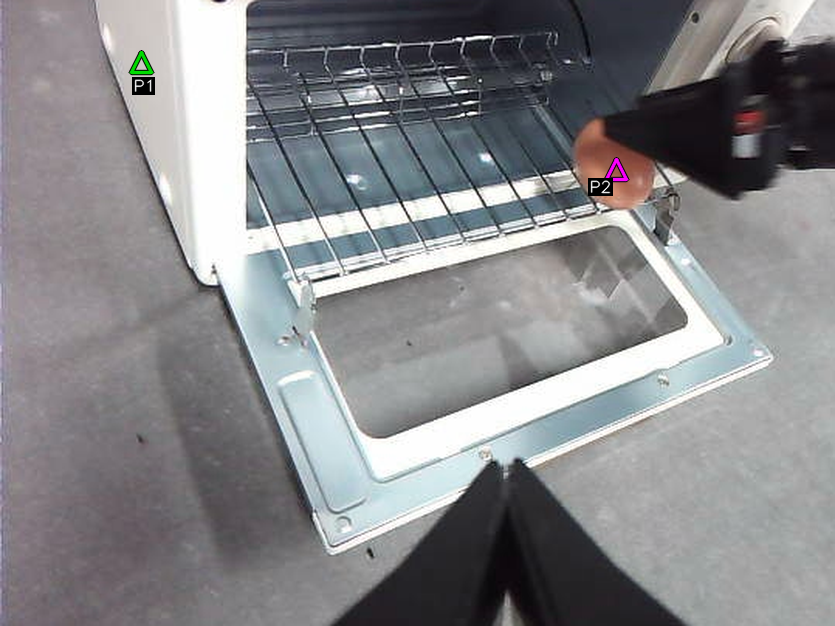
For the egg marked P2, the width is 3.4 cm.
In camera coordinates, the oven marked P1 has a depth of 32.9 cm.
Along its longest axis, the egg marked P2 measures 5.6 cm.
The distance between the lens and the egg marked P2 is 40.9 cm.
